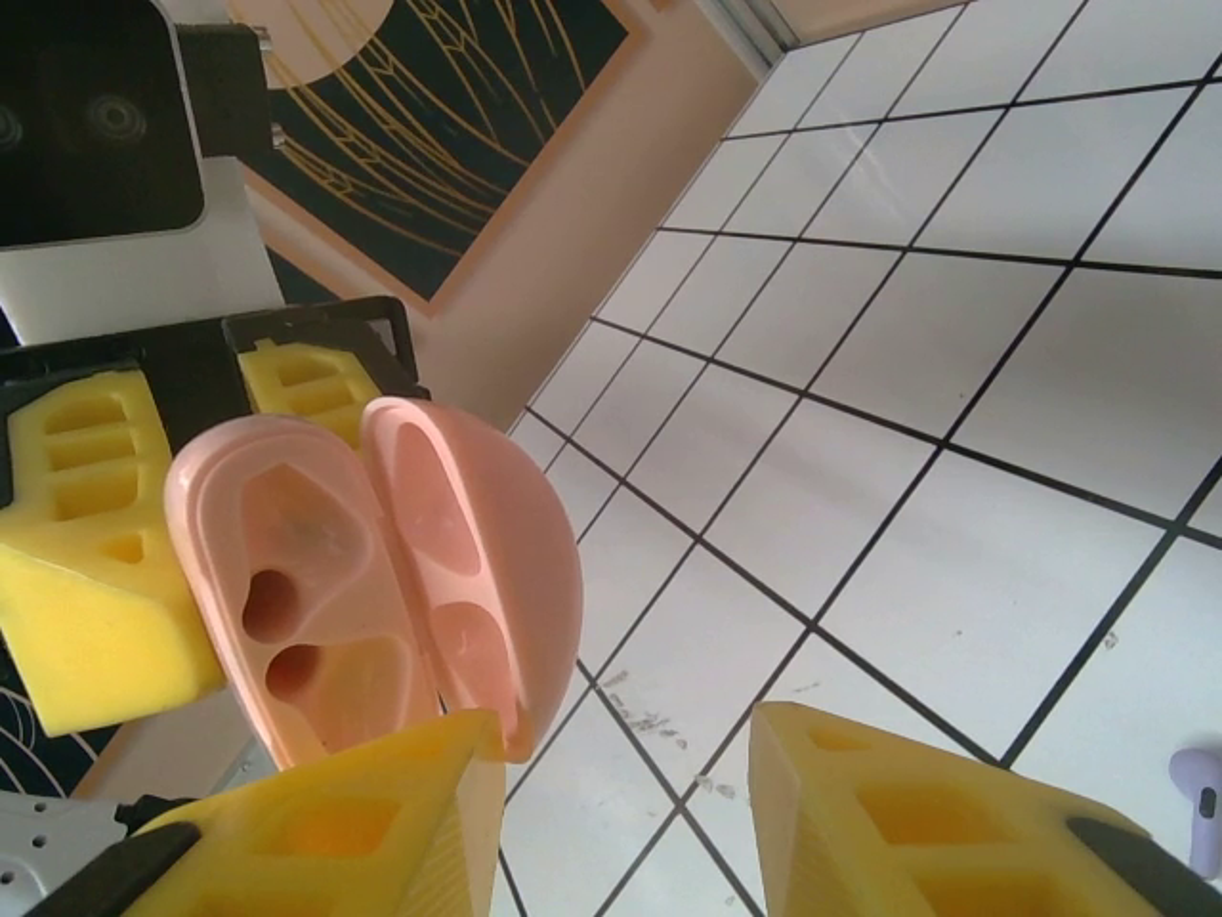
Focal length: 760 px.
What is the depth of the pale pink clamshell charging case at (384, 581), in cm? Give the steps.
Real size ~ 4.5 cm
Endpoints: (191, 586), (579, 576)
Apparent size = sqrt((579 - 191)**2 + (586 - 576)**2) = 388 px
Distance from the camera = focal length * real size / apparent size = 760 * 4.5 / 388 = 8.8 cm
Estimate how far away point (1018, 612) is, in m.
0.273
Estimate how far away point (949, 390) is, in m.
0.349
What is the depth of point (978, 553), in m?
0.297
